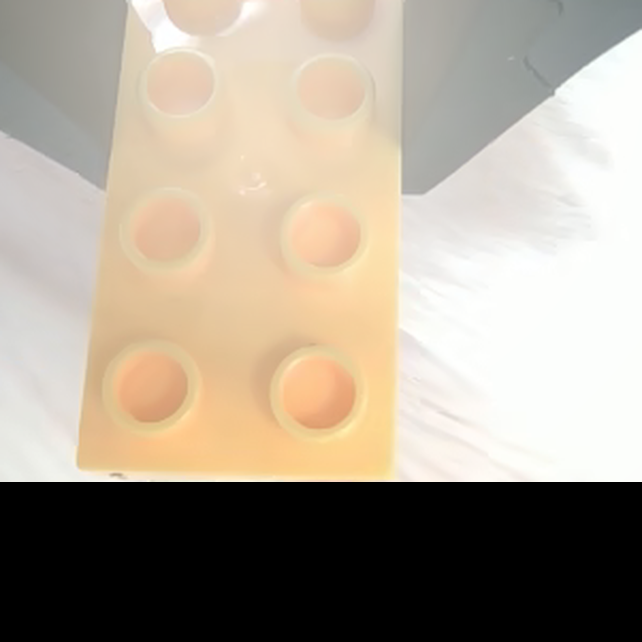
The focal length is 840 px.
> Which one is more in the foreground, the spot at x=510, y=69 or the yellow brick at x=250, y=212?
Should be the spot at x=510, y=69.
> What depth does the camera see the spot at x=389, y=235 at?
Looks like 9.3 centimetres.
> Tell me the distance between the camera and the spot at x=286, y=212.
I'd say 9.3 centimetres.
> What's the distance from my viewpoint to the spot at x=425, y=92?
Somewhere near 8.0 centimetres.
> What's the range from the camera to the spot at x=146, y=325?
Roughly 8.9 centimetres from the viewpoint.
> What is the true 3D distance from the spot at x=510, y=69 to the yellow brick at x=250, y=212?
Somewhere around 3.4 centimetres.
